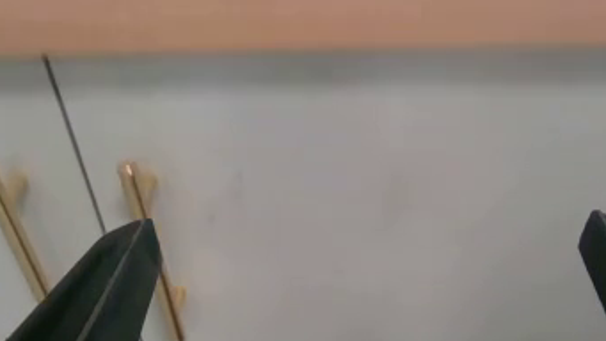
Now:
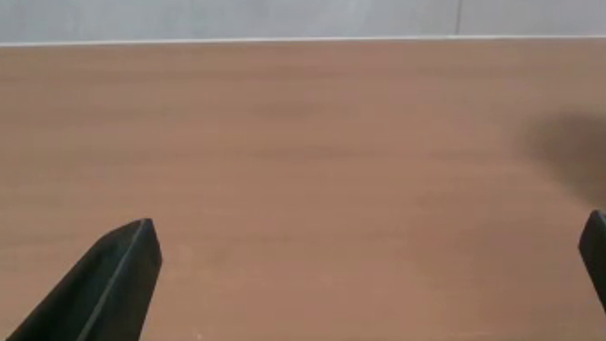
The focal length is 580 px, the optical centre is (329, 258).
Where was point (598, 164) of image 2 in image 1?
out of view
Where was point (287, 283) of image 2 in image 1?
out of view
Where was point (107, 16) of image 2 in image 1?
out of view
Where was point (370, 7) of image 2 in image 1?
out of view
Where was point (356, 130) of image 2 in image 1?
out of view
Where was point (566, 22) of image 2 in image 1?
out of view
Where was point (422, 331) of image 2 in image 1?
[462, 3]
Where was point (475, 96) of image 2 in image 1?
out of view
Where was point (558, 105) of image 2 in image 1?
out of view
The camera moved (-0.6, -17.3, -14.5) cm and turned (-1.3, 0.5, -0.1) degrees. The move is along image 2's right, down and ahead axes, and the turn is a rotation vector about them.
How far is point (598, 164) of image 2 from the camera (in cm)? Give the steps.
Same point in image 1: out of view, so can't triangulate
Depth ≈ 57.1 cm
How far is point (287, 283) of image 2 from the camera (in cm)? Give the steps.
Same point in image 1: out of view, so can't triangulate
Depth ≈ 44.1 cm
